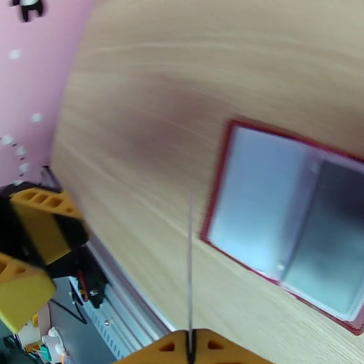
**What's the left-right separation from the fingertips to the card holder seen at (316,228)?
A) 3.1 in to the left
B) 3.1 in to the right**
B

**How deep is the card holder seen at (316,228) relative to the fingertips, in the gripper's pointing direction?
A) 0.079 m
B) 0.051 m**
A

